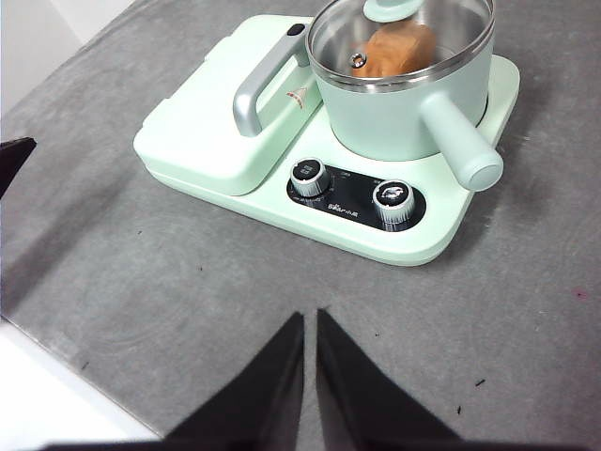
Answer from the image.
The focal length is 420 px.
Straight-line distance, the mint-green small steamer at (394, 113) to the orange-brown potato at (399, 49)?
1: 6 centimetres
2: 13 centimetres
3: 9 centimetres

1

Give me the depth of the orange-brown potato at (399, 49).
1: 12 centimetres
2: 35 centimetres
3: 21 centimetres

2

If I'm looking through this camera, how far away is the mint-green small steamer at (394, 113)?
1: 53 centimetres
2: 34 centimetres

2

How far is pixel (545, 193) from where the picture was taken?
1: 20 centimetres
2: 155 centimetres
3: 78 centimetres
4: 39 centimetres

4

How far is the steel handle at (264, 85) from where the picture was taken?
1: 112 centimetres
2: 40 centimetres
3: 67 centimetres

2

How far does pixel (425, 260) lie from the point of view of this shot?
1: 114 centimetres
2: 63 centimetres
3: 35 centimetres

3

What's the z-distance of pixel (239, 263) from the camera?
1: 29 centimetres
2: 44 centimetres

2

